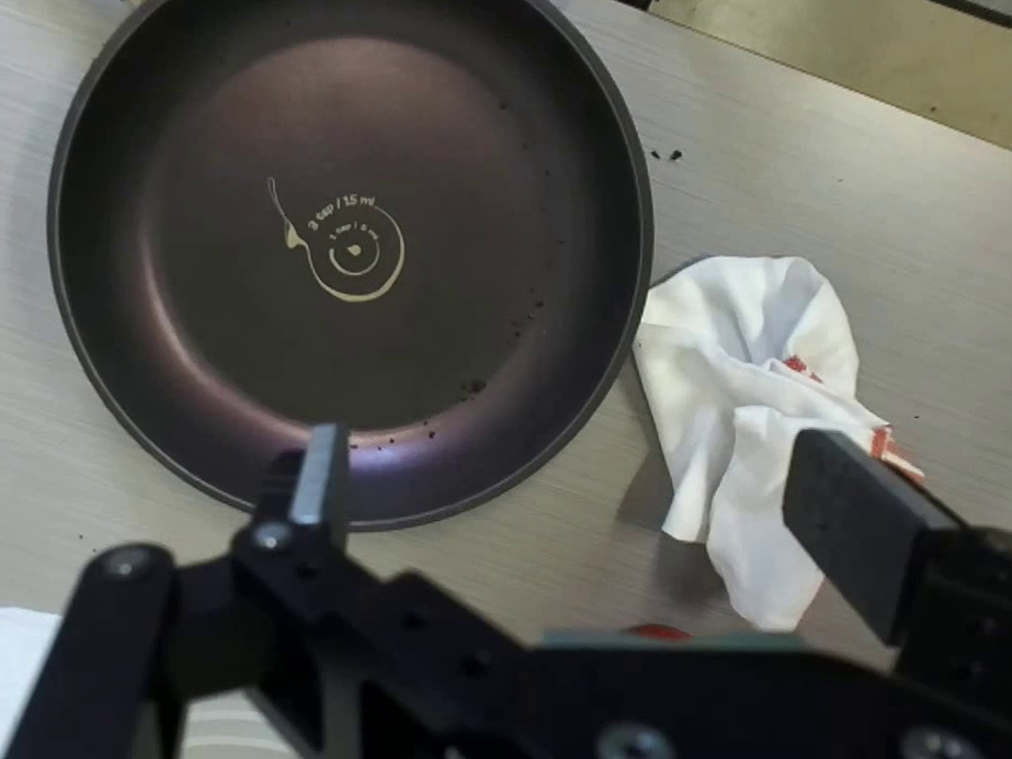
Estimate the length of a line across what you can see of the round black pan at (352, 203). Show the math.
Real size: about 32.0 cm
Edges: (50, 249), (650, 249)
Apparent size = 650 - 50 = 600 px
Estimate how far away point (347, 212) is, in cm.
47.9
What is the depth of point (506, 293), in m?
0.48
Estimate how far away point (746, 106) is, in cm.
45.9
